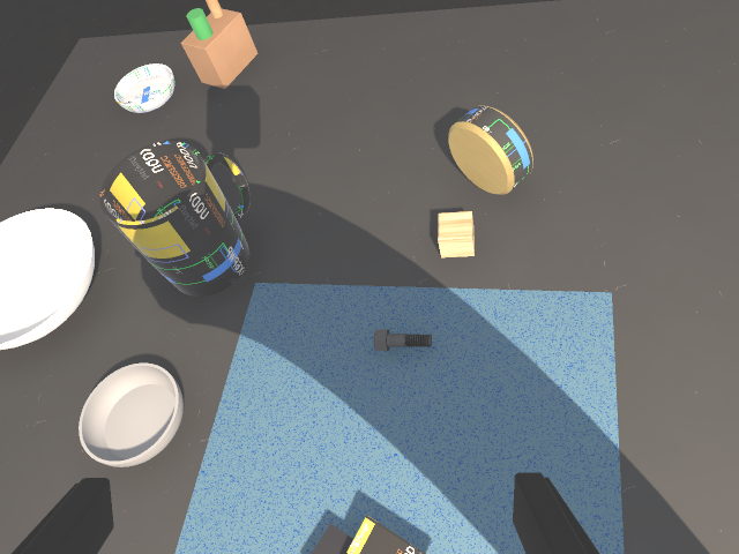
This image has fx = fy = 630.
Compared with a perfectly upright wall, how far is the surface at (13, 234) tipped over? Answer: 30 degrees
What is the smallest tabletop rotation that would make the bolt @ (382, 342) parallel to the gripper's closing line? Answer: 8 degrees
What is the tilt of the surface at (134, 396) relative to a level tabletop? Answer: 1 degree
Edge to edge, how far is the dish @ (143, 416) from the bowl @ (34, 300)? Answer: 3 inches
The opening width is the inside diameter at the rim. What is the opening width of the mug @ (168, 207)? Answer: 4 inches
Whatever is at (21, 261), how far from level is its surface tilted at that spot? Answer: 39 degrees
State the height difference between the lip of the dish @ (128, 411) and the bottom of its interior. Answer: 1 inch
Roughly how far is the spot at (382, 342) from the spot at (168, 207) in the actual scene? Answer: 11 inches
